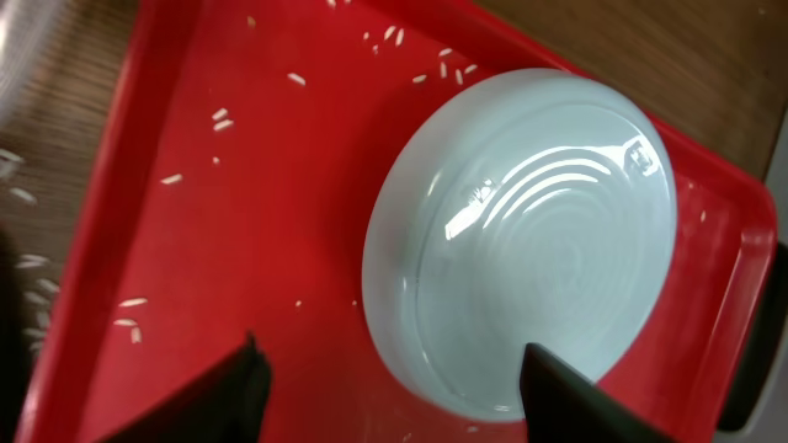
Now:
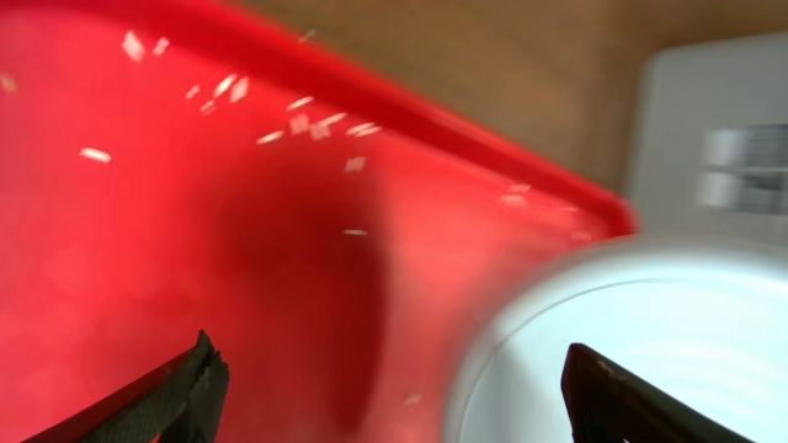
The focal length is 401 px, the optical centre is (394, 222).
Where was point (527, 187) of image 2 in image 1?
hidden
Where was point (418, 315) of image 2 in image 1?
hidden
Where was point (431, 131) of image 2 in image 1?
hidden
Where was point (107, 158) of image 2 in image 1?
[303, 82]
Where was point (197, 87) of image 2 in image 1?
[369, 33]
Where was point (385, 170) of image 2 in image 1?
hidden
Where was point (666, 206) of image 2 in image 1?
out of view
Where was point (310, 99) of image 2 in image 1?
[453, 49]
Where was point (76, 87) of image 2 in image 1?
[290, 27]
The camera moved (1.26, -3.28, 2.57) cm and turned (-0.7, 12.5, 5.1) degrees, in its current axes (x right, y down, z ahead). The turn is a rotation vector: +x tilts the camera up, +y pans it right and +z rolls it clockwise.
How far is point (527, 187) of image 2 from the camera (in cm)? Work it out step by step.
Same point in image 1: hidden, so can't triangulate
Depth by eye ≈ 24.2 cm
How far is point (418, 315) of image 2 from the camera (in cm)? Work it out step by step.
Same point in image 1: hidden, so can't triangulate
Depth by eye ≈ 20.1 cm
